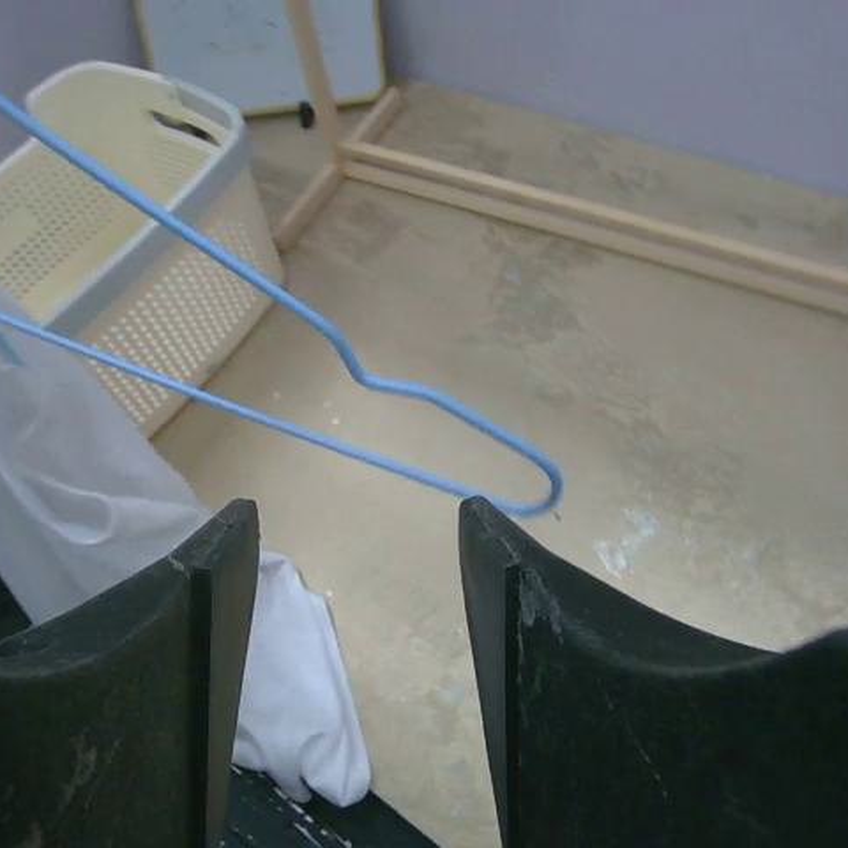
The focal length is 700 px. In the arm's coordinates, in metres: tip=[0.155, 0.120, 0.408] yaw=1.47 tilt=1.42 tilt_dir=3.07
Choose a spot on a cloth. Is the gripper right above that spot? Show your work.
Cloth: pixel (66, 499)
Spot straight below the gripper: (474, 736)
Error right in the image ≈ -0.181 m
Error up in the image ≈ 0.084 m
Image right, in the arm's axes = (cos(yaw), sin(yaw)) = (cos(1.47), sin(1.47)) = (0.101, 0.995)
Image up, in the arm's axes = (-sin(yaw), cos(yaw)) = (-0.995, 0.101)
Move = error right * image right + error up * image up = -0.181 * (0.101, 0.995) + 0.084 * (-0.995, 0.101) = (-0.102, -0.172) m
Goal = tip + move = (0.155, 0.120) + (-0.102, -0.172) = (0.053, -0.052) m
Distance to move = sqrt((-0.102)^2 + (-0.172)^2) = 0.200 m
Lined up (within 0.02 m)? 0.200 >= 0.02, so no
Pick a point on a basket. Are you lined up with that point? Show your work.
Basket: pixel (101, 274)
Spot straight below the gripper: (474, 736)
Error right in the image ≈ -0.244 m
Error up in the image ≈ 0.306 m
Image right, in the arm's axes = (cos(yaw), sin(yaw)) = (cos(1.47), sin(1.47)) = (0.101, 0.995)
Image up, in the arm's axes = (-sin(yaw), cos(yaw)) = (-0.995, 0.101)
Move = error right * image right + error up * image up = -0.244 * (0.101, 0.995) + 0.306 * (-0.995, 0.101) = (-0.329, -0.212) m
Goal = tip + move = (0.155, 0.120) + (-0.329, -0.212) = (-0.174, -0.092) m
Distance to move = sqrt((-0.329)^2 + (-0.212)^2) = 0.391 m
Lined up (within 0.02 m)? 0.391 >= 0.02, so no
